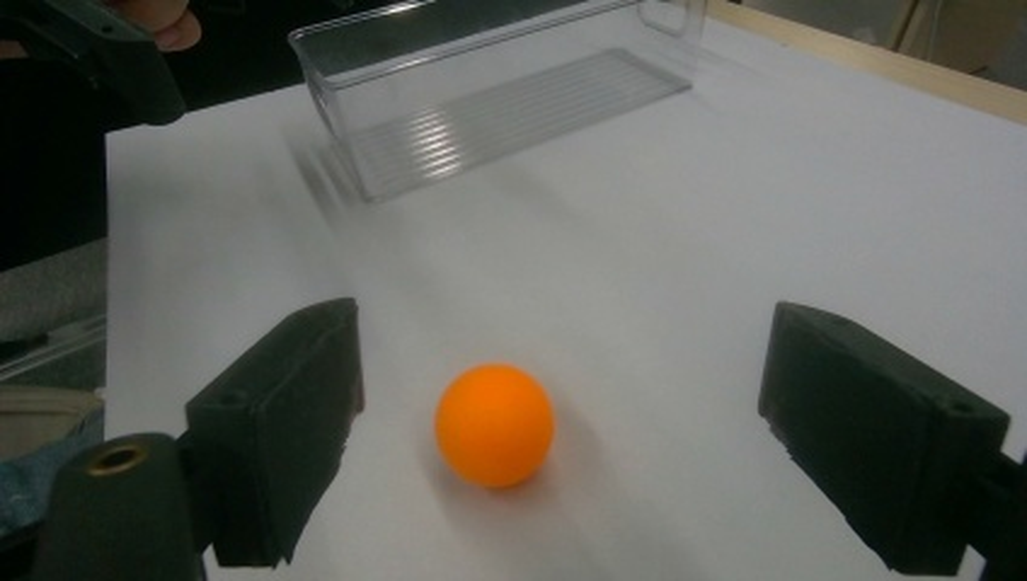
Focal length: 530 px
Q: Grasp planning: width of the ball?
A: 1.5 inches
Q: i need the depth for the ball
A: 6.3 inches
